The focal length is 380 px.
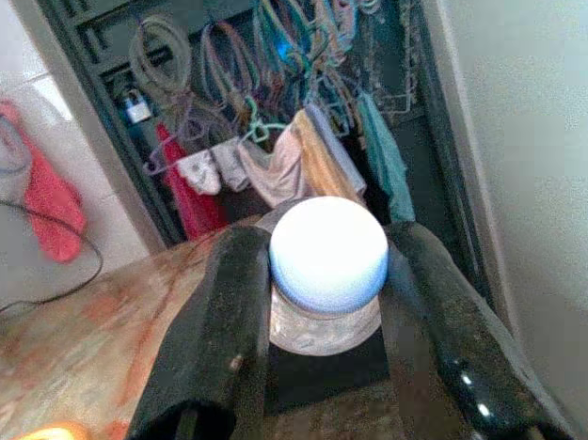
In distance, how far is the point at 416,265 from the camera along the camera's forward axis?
0.250 ft

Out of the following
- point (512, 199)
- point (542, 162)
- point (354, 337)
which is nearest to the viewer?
point (354, 337)

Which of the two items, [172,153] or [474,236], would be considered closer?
[172,153]

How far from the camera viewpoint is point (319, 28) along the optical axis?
816 millimetres

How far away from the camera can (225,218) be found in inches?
37.94

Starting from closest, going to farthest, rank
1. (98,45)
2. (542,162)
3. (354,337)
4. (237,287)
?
(237,287), (354,337), (542,162), (98,45)

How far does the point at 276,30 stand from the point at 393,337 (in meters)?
0.885

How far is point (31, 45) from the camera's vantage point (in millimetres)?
838

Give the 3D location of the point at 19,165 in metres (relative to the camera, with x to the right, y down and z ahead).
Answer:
(-0.604, -0.121, 0.838)

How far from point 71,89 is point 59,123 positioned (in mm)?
89

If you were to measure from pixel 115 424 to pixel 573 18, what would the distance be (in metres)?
0.704

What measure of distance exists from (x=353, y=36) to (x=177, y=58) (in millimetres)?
419

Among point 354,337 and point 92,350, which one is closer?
point 354,337

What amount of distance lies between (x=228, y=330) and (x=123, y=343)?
1.669 ft

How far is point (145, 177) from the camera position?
39.72 inches

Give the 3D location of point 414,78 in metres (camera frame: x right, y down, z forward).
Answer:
(0.295, -0.347, 0.934)

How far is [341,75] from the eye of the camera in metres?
0.884

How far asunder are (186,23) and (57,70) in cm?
31.6

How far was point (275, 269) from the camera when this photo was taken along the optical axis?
0.089 m

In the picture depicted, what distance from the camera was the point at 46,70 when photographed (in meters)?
0.854

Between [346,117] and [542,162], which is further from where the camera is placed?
[346,117]

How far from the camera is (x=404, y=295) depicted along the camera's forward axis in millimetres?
77

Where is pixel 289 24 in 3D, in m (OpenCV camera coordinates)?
(-0.011, -0.427, 0.835)
